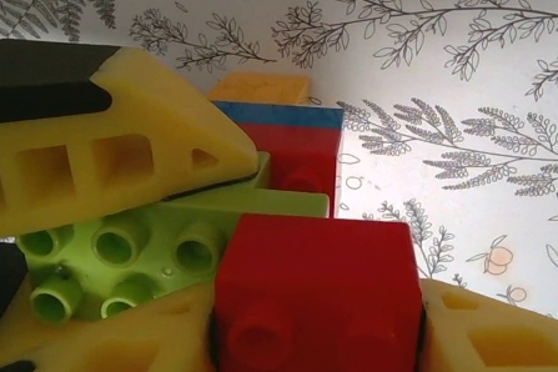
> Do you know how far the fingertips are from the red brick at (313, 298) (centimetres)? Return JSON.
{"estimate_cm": 2}
